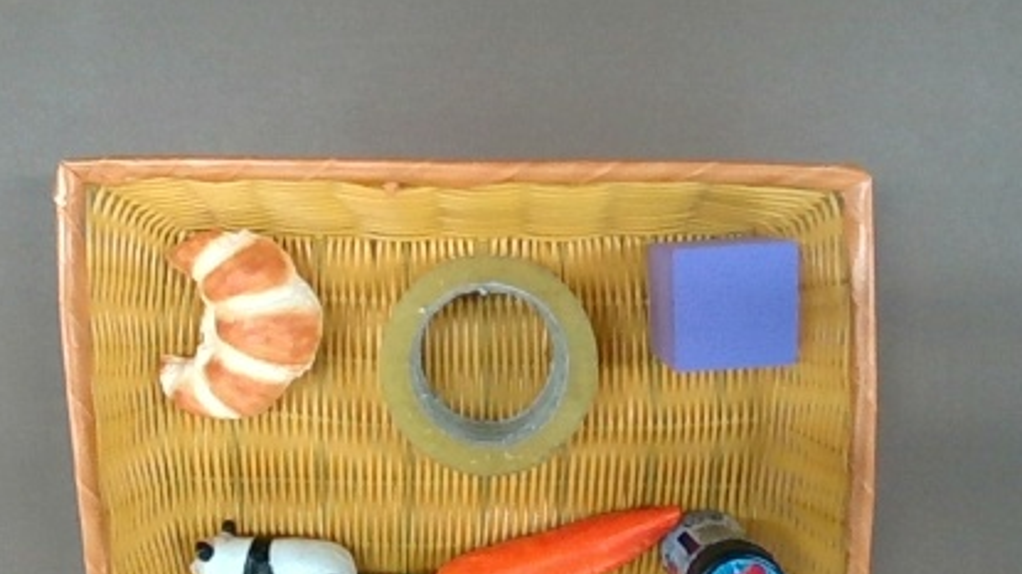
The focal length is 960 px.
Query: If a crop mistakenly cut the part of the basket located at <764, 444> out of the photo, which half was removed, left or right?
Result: right
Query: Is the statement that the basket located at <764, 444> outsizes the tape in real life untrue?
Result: no
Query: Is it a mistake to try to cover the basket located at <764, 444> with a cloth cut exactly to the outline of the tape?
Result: yes
